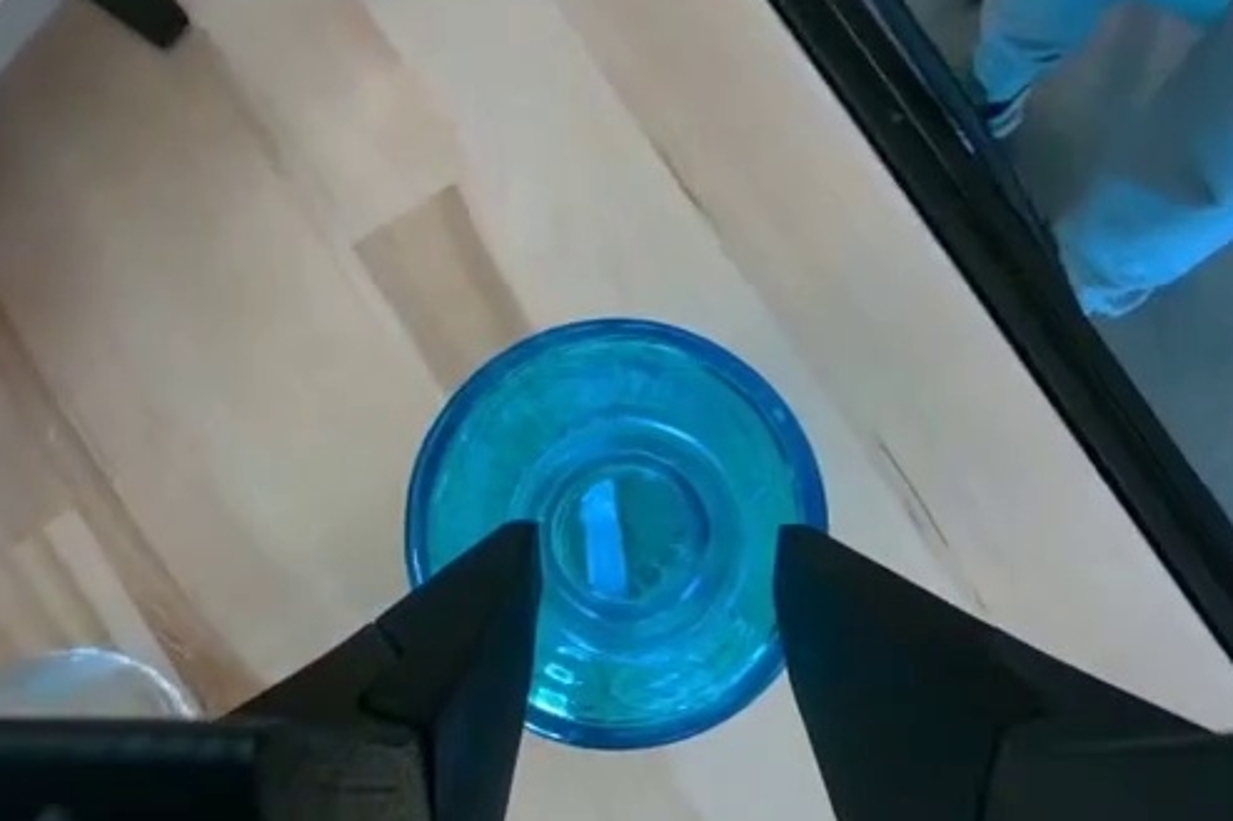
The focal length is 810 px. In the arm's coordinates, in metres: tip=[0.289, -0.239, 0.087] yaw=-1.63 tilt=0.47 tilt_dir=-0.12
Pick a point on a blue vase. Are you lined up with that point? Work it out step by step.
Blue vase: pixel (617, 535)
Where the gripper would land: (656, 556)
Gap right in the image ≈ -0.006 m
Gap up in the image ≈ 0.003 m
Image right, in the arm's axes = (cos(yaw), sin(yaw)) = (cos(-1.63), sin(-1.63)) = (-0.059, -0.998)
Image up, in the arm's axes = (-sin(yaw), cos(yaw)) = (0.998, -0.059)
Move = gap right × image right + gap up × image up = -0.006 × (-0.059, -0.998) + 0.003 × (0.998, -0.059) = (0.003, 0.006) m
Target = tip + move = (0.289, -0.239) + (0.003, 0.006) = (0.292, -0.233) m
Distance to move = √(0.003² + 0.006²) = 0.007 m
Lined up (within 0.02 m)? 0.007 < 0.02, so yes
